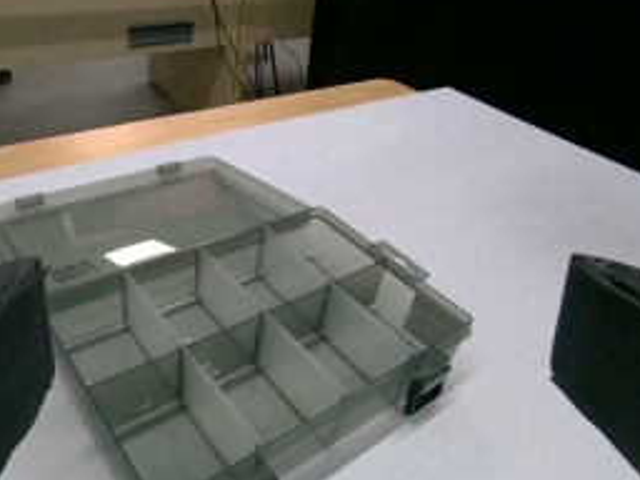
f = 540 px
farther item, pixel (491, 88) vs pixel (261, 43):
pixel (261, 43)
sensor-to-pixel (101, 296) distance (millimeters):
286
camera proximity pixel (111, 173) vs pixel (41, 46):
pixel (111, 173)
pixel (71, 453) depth (millimeters):
237
pixel (341, 316) depth estimate (millimeters):
313
dist pixel (341, 316) to pixel (71, 453) (millimeters):
158
